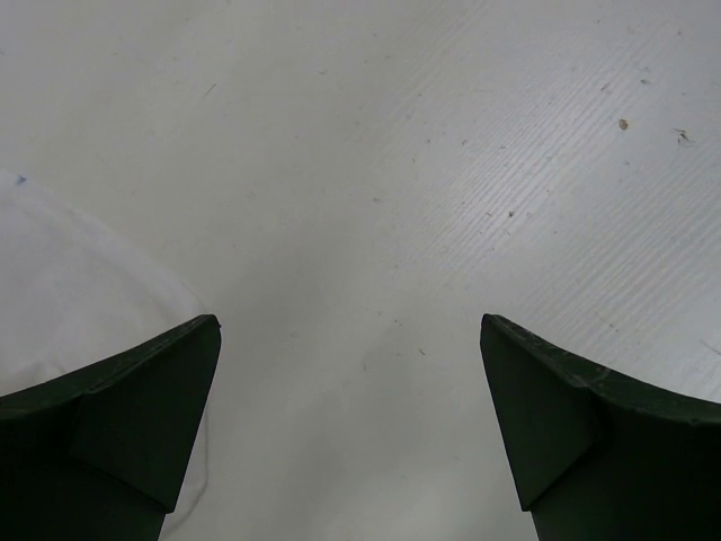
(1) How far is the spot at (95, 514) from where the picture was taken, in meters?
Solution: 0.083 m
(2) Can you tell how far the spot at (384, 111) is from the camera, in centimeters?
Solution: 25.7 cm
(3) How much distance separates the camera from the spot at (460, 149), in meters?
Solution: 0.241 m
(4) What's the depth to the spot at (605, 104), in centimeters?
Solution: 22.3 cm
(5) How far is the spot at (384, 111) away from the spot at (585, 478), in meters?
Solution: 0.224 m
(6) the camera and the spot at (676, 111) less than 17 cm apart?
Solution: no
